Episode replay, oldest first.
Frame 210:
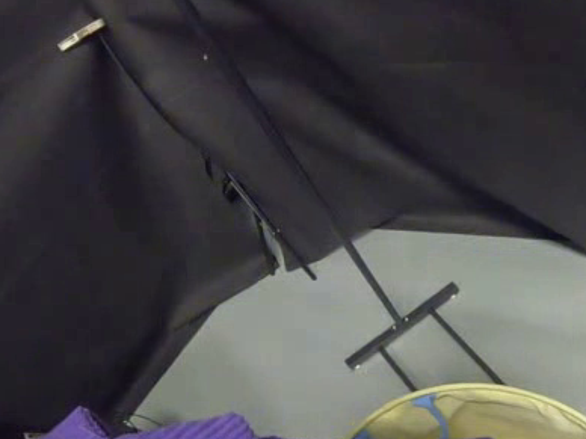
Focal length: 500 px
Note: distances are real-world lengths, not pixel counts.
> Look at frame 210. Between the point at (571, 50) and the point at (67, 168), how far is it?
It comes to 1018 millimetres.
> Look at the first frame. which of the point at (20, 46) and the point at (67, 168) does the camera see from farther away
Looks like the point at (67, 168).
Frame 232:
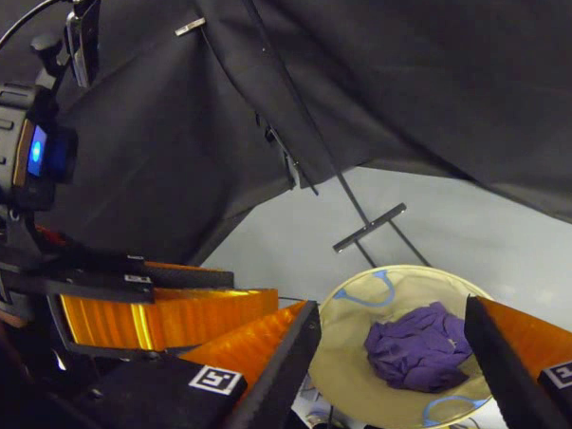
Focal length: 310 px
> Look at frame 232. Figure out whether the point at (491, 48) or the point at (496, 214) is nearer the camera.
The point at (491, 48) is in front.
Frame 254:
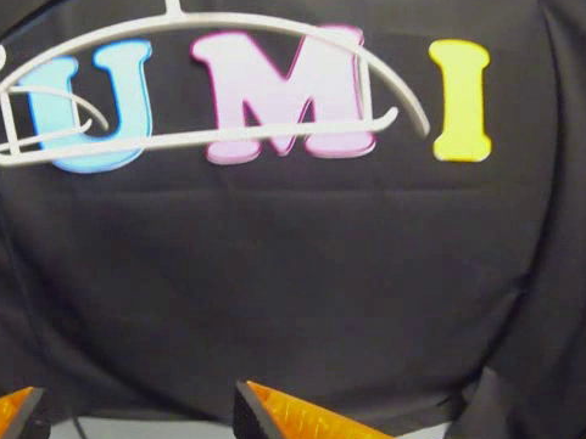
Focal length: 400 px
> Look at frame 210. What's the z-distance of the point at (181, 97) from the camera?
About 1053 millimetres.
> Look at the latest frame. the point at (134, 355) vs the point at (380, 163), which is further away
It's the point at (134, 355).
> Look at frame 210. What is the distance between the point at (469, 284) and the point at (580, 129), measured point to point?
The distance is about 472 millimetres.
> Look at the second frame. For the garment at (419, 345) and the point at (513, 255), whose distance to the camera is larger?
The point at (513, 255) sits farther back.
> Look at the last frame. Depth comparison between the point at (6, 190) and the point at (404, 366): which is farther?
It would be the point at (404, 366).
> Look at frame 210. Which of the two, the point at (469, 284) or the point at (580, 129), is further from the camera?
The point at (469, 284) is the more distant one.
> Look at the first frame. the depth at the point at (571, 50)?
Maybe 538 millimetres.
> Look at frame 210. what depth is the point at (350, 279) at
It's roughly 1163 millimetres from the lens.
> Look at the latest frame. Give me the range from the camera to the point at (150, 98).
About 702 millimetres.
